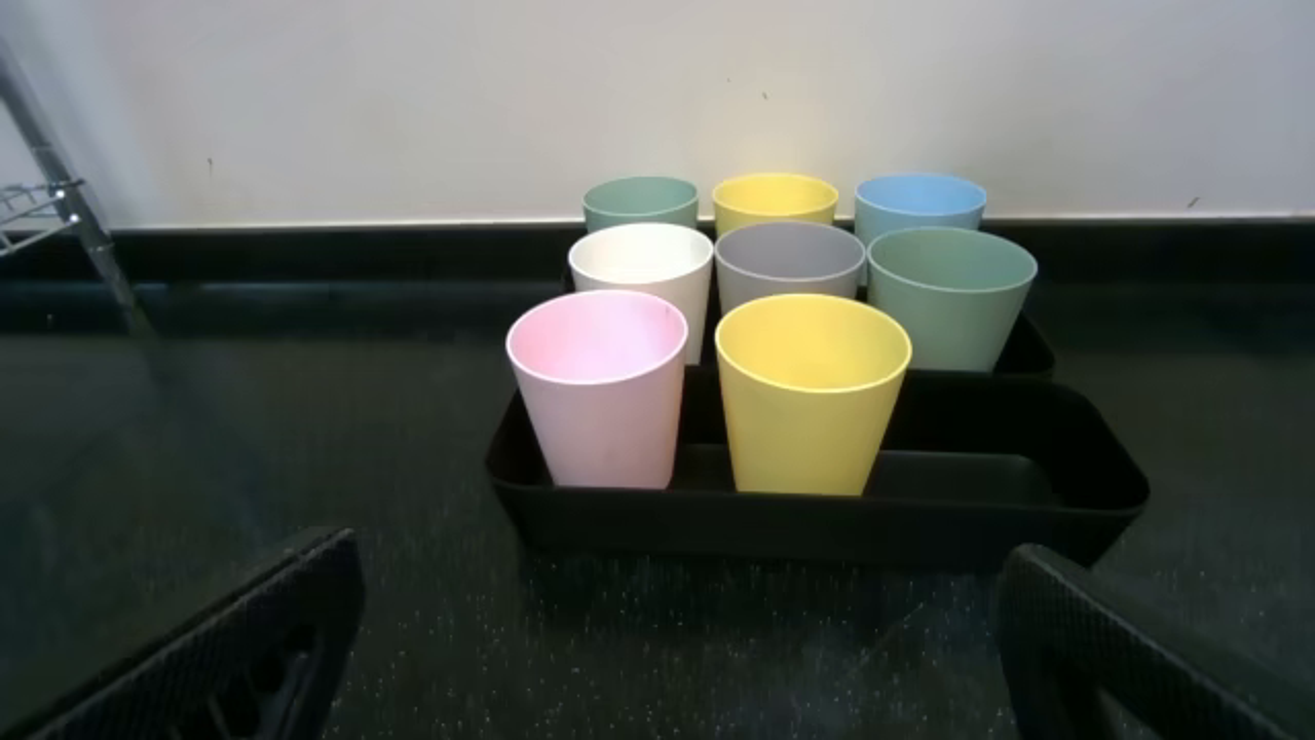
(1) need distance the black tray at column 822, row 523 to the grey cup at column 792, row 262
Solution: 15.7 centimetres
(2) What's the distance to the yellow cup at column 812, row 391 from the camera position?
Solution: 22.7 centimetres
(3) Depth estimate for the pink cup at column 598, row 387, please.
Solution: 24.5 centimetres
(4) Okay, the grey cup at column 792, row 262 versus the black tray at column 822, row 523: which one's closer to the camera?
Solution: The black tray
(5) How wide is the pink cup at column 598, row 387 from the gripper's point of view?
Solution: 6.5 centimetres
